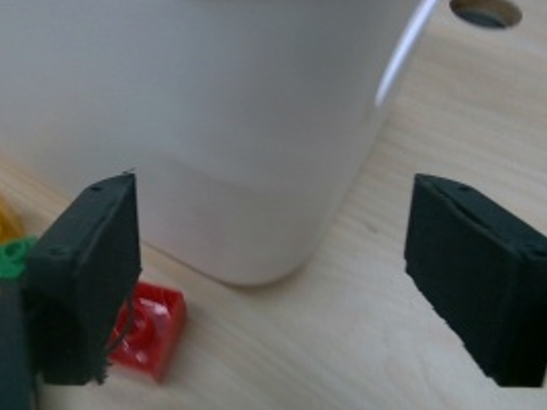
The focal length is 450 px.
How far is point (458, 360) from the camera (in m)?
0.175
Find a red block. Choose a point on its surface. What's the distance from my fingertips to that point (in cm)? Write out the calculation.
Where the fingertips would meet: at (268, 198), depth ≈ 11.2 cm
Red block: at (150, 341), depth ≈ 16.6 cm
Ahead = object depth - fingertip depth = 16.6 - 11.2 = 5.4 cm
Right of the fingertips ≈ -4.0 cm
Down from the fingertips ≈ 5.7 cm
Total distance = sqrt(ahead^2 + right^2 + down^2) = sqrt(5.4^2 + (-4.0)^2 + 5.7^2) = 8.8 cm
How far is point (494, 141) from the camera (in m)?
0.244
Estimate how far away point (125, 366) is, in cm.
16.3
